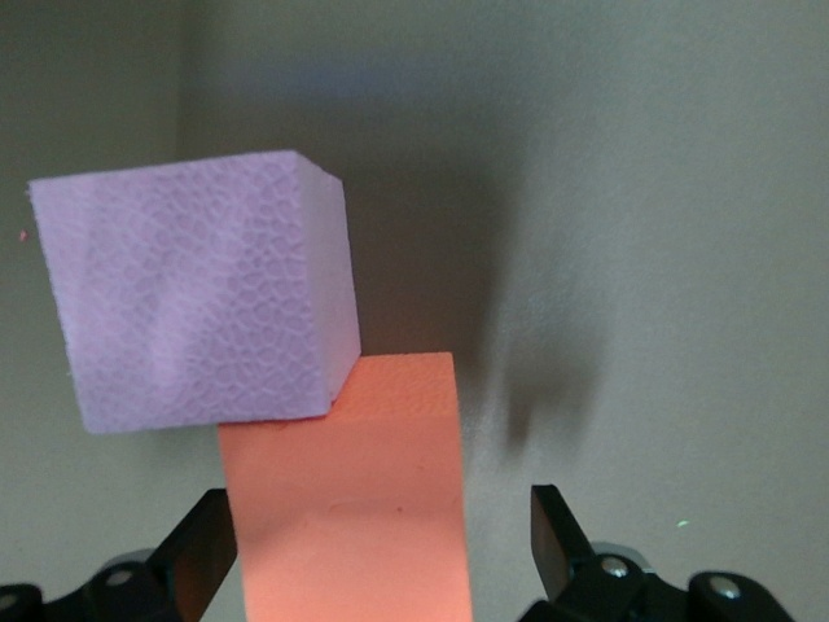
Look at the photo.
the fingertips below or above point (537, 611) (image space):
above
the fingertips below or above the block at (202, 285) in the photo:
below
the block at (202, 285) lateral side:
left
